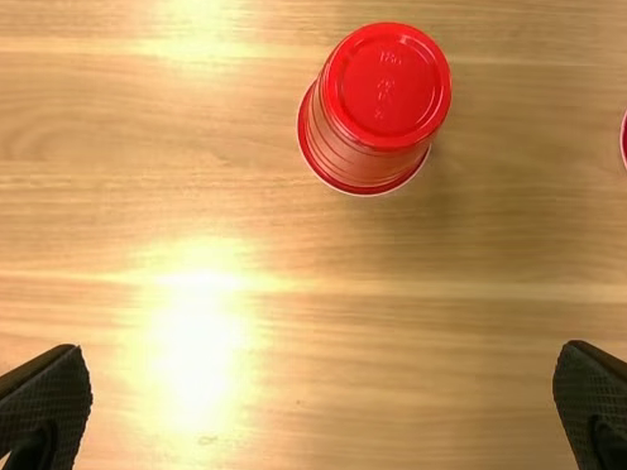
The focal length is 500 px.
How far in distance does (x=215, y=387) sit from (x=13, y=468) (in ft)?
0.969

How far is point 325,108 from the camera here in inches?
9.29

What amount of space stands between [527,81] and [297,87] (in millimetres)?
164

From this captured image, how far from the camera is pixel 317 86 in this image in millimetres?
251

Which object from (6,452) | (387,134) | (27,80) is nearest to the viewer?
(6,452)

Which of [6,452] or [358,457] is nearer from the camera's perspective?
[6,452]

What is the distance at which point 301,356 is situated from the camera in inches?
13.82

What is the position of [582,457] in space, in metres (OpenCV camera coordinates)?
(0.040, 0.033, 0.075)

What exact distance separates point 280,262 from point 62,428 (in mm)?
273

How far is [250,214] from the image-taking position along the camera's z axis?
346mm

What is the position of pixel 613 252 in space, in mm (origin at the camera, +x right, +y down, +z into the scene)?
(214, 12, 349)

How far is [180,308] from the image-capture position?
0.349 meters

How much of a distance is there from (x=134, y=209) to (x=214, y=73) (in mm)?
110

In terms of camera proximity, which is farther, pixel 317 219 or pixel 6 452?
pixel 317 219

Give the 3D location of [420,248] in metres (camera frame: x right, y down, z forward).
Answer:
(0.075, 0.009, 0.348)

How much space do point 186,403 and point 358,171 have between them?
8.02 inches

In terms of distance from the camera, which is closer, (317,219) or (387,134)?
(387,134)

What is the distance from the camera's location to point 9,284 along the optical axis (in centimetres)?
34.8

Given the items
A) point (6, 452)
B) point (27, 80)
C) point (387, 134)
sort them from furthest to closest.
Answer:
point (27, 80) > point (387, 134) > point (6, 452)

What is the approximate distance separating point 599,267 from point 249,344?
0.254 m

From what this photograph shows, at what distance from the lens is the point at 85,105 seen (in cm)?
34.2

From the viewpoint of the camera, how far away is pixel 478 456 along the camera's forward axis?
354 mm

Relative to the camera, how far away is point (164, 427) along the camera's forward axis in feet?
1.158
